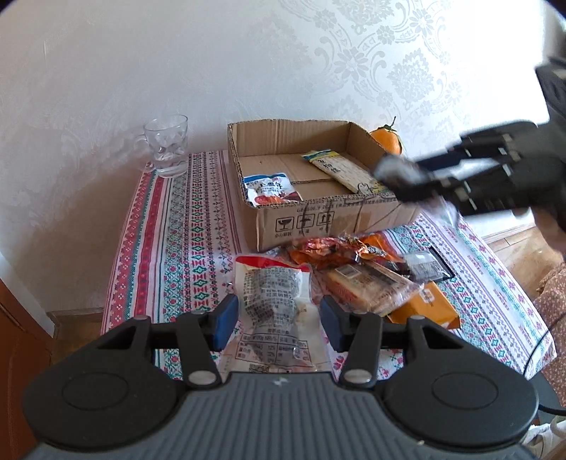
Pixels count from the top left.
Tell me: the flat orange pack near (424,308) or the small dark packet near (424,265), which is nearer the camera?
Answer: flat orange pack
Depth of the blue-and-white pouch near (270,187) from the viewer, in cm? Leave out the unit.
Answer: 37.8
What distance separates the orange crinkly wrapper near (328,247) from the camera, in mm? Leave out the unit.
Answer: 304
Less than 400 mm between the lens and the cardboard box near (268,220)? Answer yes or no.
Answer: yes
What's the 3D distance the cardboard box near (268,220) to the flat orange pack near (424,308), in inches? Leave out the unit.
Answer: 7.3
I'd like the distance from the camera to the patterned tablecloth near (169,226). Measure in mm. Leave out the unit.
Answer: 339
